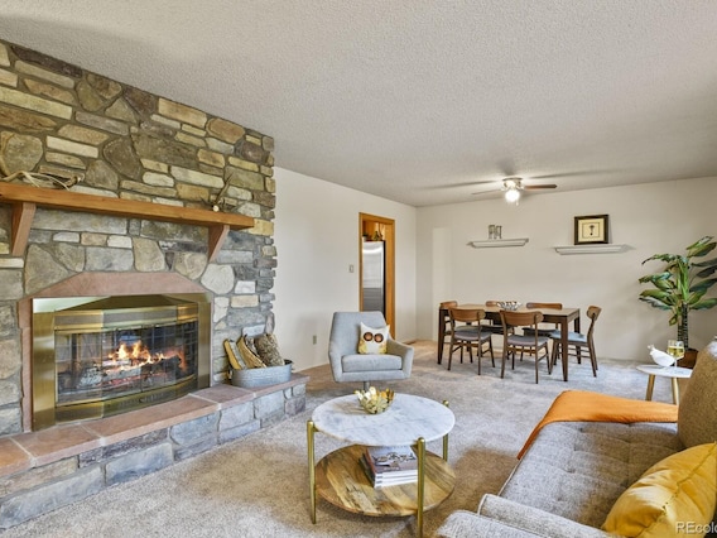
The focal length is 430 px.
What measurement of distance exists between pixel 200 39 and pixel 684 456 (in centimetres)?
272

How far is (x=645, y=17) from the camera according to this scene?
80.0 inches

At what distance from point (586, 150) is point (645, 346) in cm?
309

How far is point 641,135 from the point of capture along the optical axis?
147 inches

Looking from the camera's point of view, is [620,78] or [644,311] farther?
[644,311]

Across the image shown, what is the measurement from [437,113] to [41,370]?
10.0ft

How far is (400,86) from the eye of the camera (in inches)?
109

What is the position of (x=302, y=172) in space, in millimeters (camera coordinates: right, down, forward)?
(-667, -1142, 5059)

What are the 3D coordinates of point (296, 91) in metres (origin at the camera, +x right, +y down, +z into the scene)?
(-0.42, -1.18, 2.86)

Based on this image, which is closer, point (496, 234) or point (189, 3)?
point (189, 3)

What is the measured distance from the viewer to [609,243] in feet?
19.2

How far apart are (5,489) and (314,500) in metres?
1.42

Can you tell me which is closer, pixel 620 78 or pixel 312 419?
pixel 312 419

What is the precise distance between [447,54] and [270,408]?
2680 millimetres

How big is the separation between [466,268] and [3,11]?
6.24m

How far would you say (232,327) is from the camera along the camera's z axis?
3.45 metres

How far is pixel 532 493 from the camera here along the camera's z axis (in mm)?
1504

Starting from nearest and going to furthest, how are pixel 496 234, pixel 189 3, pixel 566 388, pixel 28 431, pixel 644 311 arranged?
pixel 189 3, pixel 28 431, pixel 566 388, pixel 644 311, pixel 496 234

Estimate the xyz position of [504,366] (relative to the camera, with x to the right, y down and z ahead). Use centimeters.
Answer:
(164, 110, 484)

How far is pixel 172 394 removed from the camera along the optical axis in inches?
117

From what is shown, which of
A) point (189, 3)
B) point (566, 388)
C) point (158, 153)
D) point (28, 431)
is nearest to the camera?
point (189, 3)

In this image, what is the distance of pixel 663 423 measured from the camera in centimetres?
213

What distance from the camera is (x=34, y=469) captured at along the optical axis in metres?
2.05
